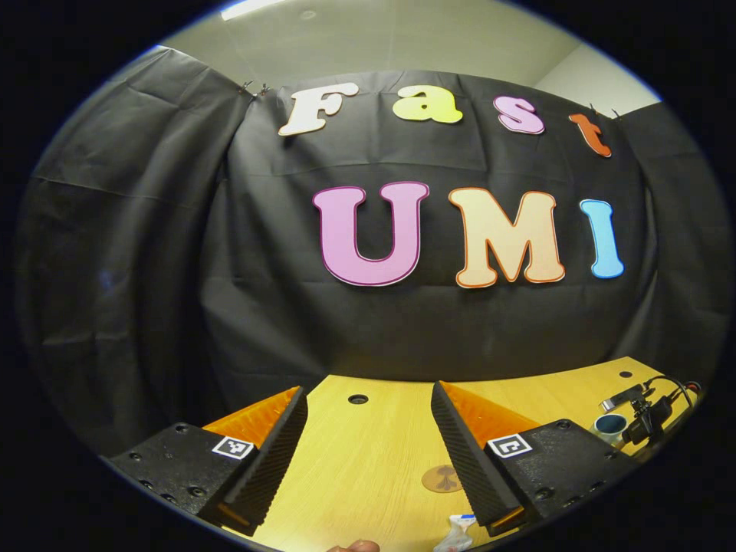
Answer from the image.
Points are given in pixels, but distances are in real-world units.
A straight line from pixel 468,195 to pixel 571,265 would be 39.2cm long.
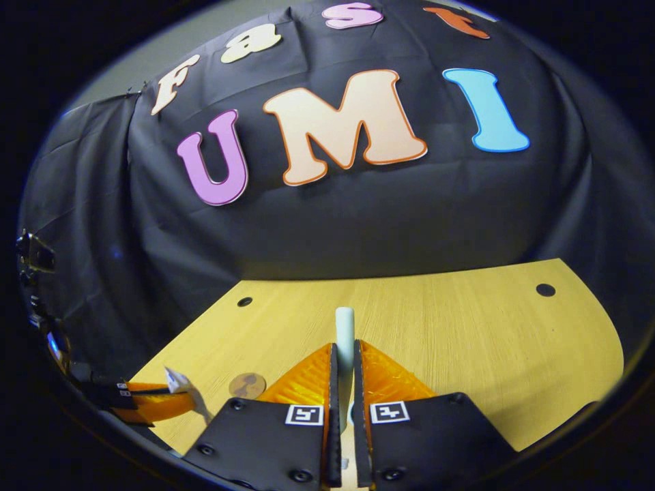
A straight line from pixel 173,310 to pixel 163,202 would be 57.0cm long.
